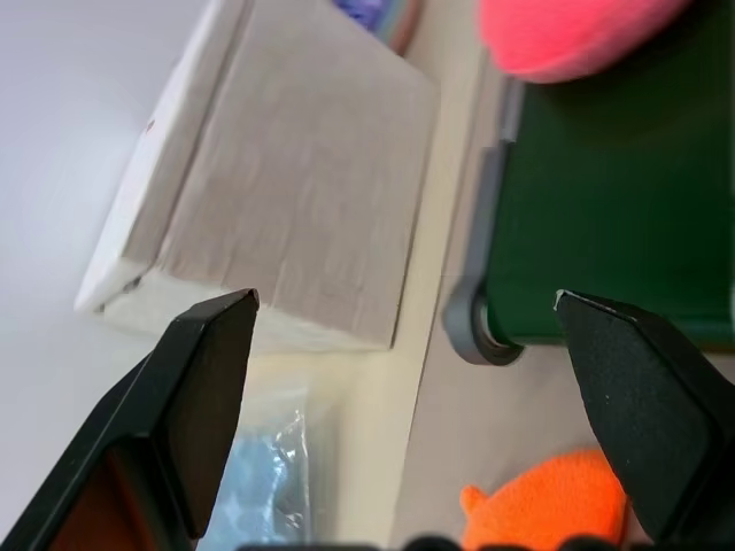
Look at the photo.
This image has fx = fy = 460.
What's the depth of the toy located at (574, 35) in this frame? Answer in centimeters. 17.6 centimetres
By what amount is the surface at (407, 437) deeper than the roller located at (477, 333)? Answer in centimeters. 9.4 centimetres
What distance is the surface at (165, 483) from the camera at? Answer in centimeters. 6.2 centimetres
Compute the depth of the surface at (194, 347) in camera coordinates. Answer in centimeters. 6.9 centimetres
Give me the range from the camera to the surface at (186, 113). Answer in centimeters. 26.0 centimetres
